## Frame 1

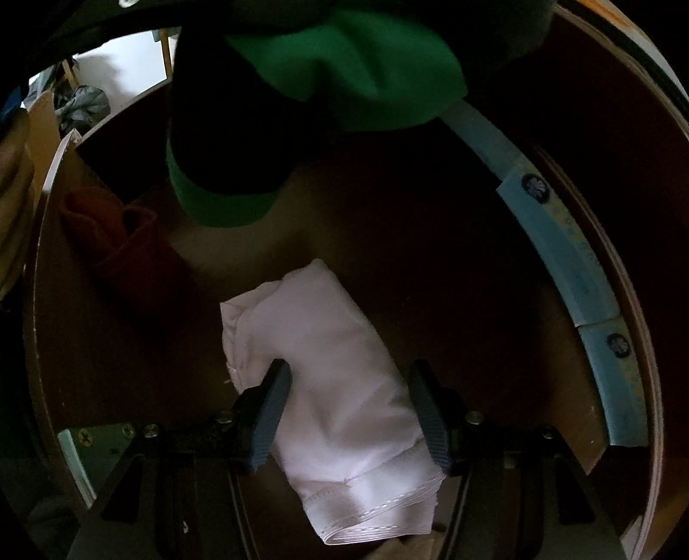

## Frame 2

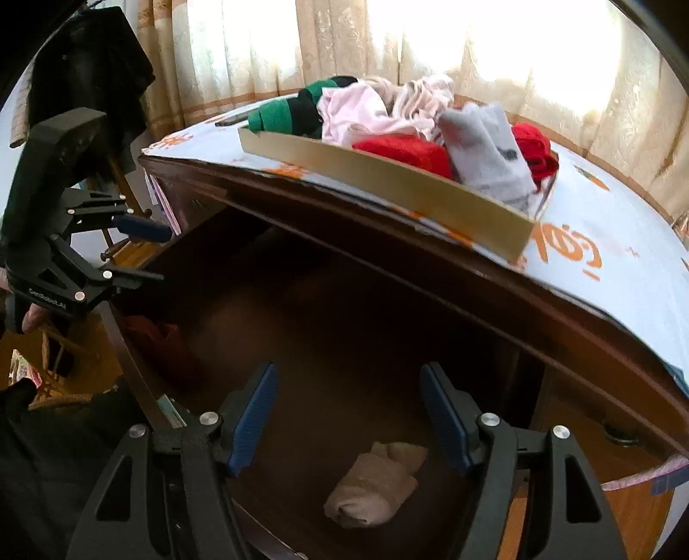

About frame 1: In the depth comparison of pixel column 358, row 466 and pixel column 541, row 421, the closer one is pixel column 358, row 466.
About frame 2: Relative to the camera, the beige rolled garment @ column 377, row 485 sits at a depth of 15.3 cm.
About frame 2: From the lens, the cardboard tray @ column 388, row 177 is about 15.6 cm away.
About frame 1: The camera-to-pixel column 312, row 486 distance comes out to 8.3 cm.
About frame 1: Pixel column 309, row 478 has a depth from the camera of 8.4 cm.
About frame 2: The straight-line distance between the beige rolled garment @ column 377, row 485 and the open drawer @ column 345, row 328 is 16.0 cm.
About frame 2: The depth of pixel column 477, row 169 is 14.0 cm.
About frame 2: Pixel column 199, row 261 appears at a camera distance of 31.8 cm.
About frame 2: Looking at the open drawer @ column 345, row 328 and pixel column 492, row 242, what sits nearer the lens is pixel column 492, row 242.
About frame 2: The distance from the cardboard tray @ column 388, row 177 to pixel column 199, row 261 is 28.1 cm.
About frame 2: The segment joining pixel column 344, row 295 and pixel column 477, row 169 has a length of 19.9 cm.
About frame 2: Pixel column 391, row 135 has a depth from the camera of 17.5 cm.
